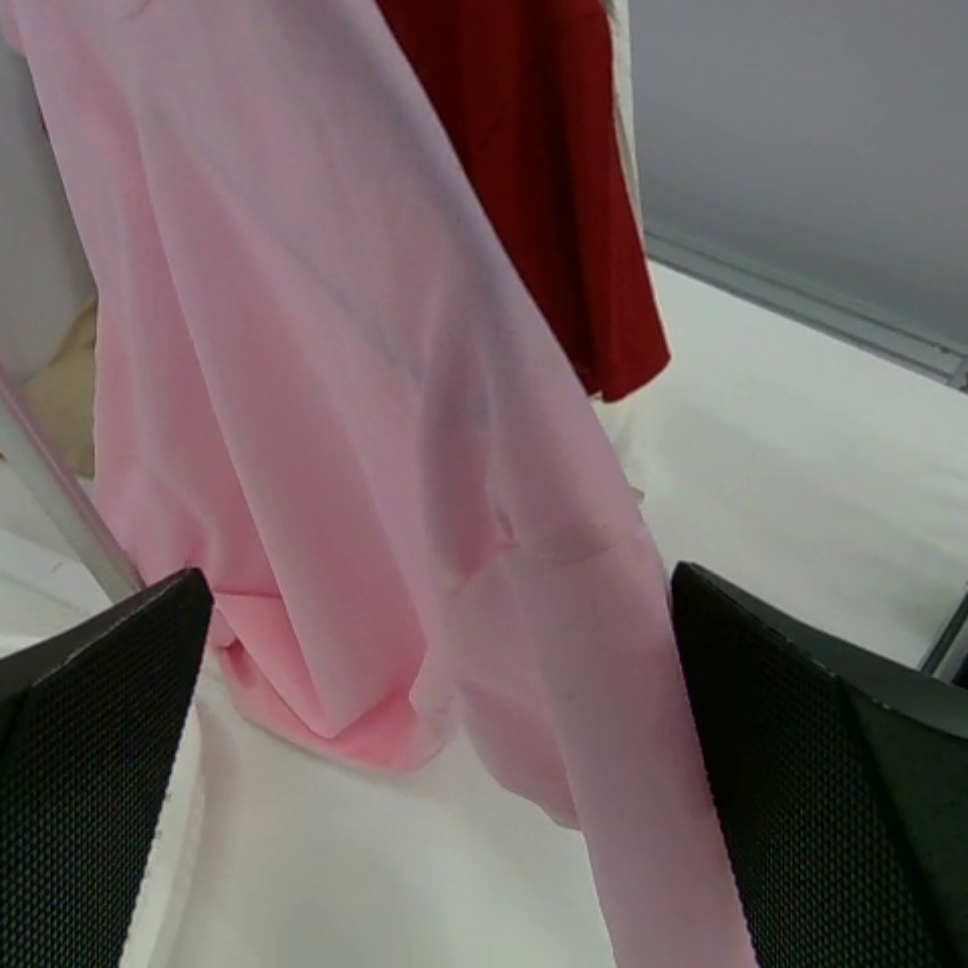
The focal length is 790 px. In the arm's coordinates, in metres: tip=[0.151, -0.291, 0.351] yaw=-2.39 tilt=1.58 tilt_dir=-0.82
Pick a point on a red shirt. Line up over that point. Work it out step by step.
Red shirt: pixel (515, 71)
Spot straight below the gripper: (511, 936)
Error right in the image ≈ 0.031 m
Error up in the image ≈ 0.283 m
Image right, in the arm's axes = (cos(yaw), sin(yaw)) = (cos(-2.39), sin(-2.39)) = (-0.731, -0.683)
Image up, in the arm's axes = (-sin(yaw), cos(yaw)) = (0.683, -0.731)
Move = error right × image right + error up × image up = 0.031 × (-0.731, -0.683) + 0.283 × (0.683, -0.731) = (0.171, -0.228) m
New position = tip + move = (0.151, -0.291) + (0.171, -0.228) = (0.322, -0.519) m
Distance to move = √(0.171² + (-0.228)²) = 0.285 m
Lined up already (within 0.02 m)? 0.285 ≥ 0.02, so no
